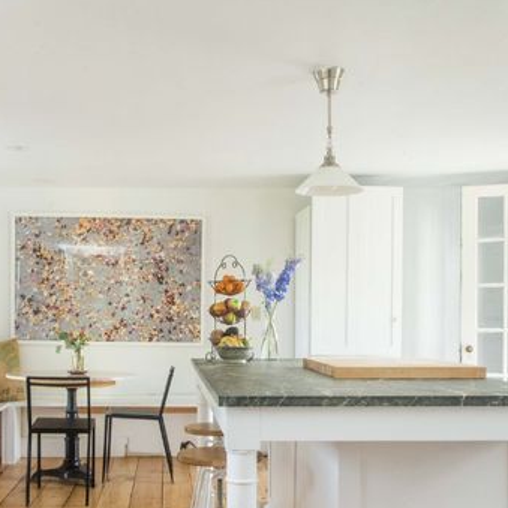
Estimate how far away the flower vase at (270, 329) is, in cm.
344.9
